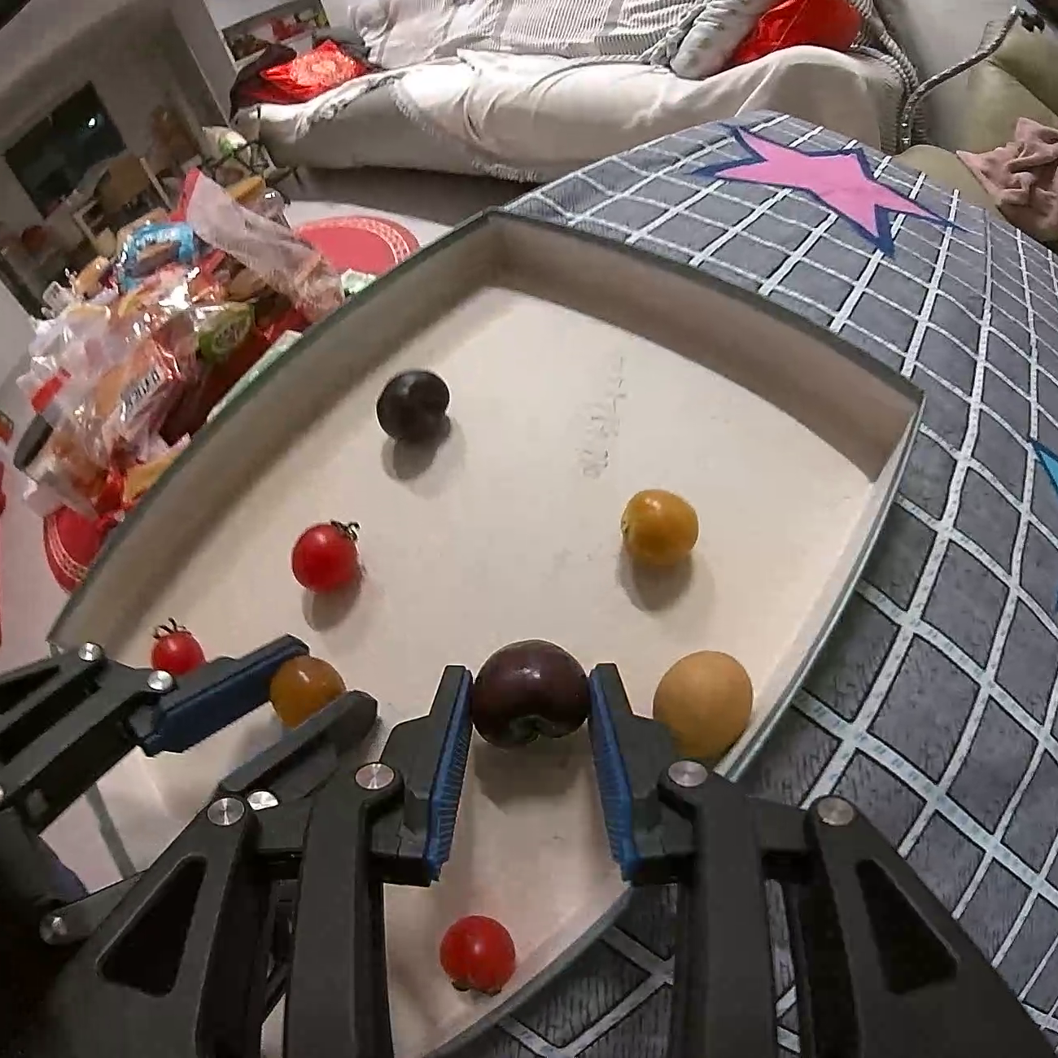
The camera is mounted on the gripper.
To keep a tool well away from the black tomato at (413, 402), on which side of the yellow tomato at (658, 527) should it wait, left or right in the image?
right

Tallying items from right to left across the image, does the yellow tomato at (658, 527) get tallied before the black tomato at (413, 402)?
yes

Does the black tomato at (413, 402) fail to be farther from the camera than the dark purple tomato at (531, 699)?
no

